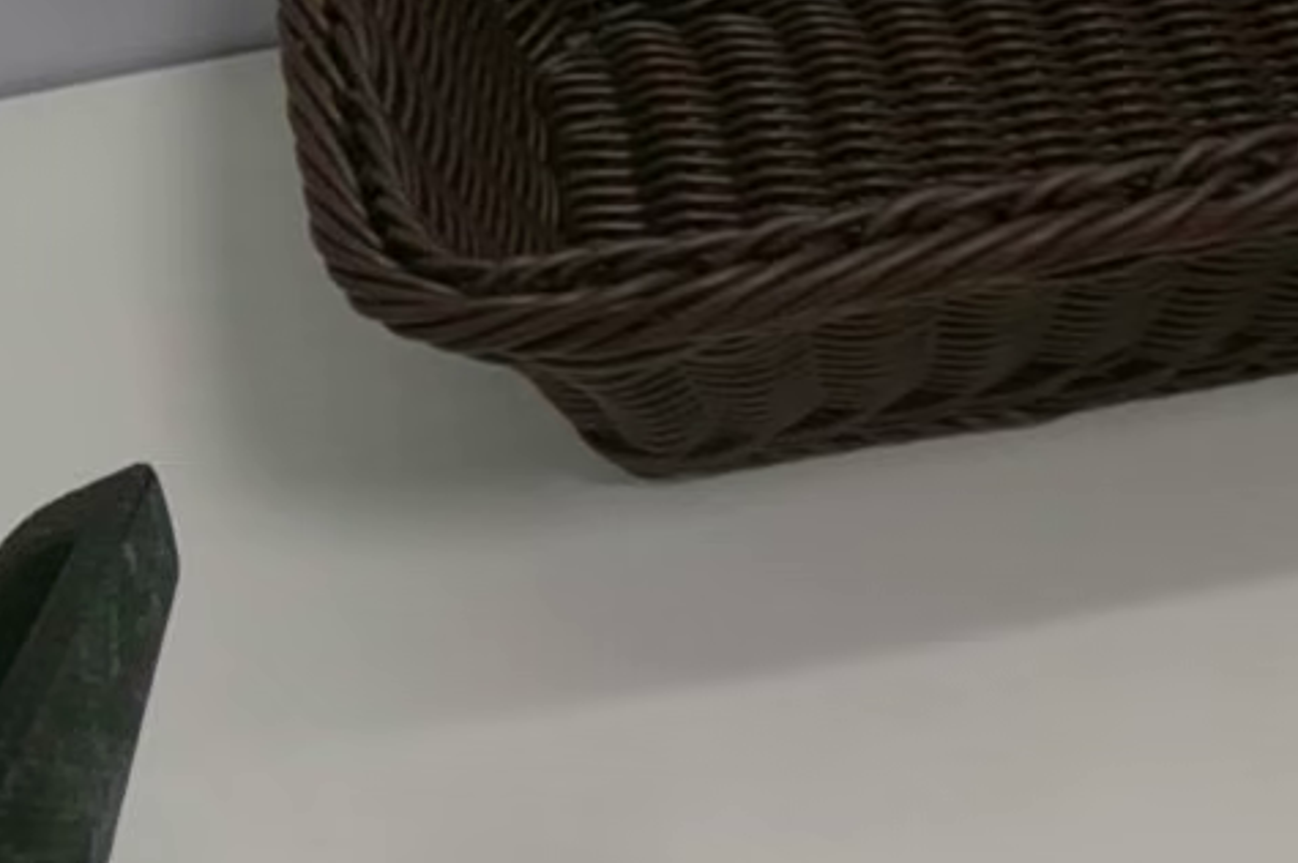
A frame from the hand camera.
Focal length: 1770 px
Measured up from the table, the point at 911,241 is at 4 inches.
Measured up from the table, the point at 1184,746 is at 0 inches.
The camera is 12 inches above the table.
